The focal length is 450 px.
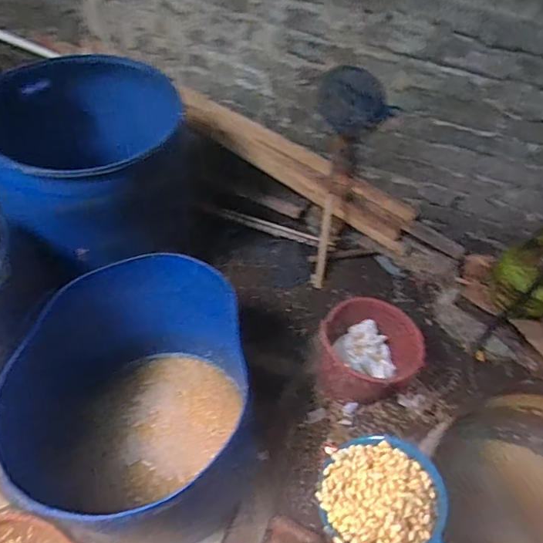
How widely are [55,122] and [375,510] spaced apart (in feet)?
4.436

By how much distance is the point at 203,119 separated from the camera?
1828mm

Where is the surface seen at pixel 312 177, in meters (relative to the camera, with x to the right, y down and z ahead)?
(0.171, -0.387, 1.859)

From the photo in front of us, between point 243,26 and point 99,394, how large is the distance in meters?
1.336

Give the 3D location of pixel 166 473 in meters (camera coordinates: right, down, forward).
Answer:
(-0.311, 0.601, 1.332)

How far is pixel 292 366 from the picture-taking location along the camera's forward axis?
1542 mm

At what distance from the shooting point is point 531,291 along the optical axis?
63.29 inches

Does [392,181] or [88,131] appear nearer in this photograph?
[88,131]

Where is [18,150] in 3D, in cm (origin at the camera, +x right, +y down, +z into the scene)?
(-74.7, -35.7, 132.3)

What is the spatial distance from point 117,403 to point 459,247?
55.28 inches

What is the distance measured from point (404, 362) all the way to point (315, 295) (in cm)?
47.0

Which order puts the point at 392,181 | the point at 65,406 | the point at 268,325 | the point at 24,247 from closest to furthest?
the point at 24,247, the point at 65,406, the point at 268,325, the point at 392,181

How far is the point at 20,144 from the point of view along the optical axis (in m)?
1.321

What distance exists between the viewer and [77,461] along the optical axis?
4.402 feet

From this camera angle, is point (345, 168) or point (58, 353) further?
point (345, 168)

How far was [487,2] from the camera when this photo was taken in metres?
1.275

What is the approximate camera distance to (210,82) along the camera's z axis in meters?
1.783

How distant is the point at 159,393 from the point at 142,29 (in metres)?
1.388

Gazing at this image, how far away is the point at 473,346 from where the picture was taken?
163.0 centimetres

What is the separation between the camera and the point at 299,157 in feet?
6.055

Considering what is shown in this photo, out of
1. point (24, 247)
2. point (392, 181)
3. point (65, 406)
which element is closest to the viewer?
point (24, 247)

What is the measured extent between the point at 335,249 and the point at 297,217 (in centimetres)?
20.9
